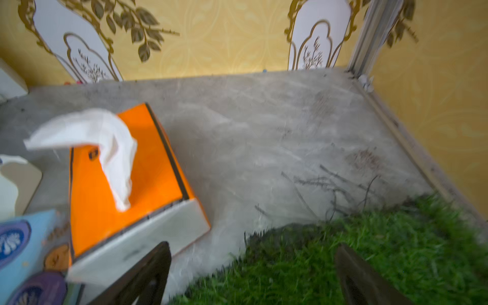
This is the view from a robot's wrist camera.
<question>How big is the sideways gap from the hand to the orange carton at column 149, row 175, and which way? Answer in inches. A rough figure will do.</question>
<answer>Approximately 3 inches to the left.</answer>
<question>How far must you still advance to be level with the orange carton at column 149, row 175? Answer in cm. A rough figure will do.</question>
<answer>About 6 centimetres.</answer>
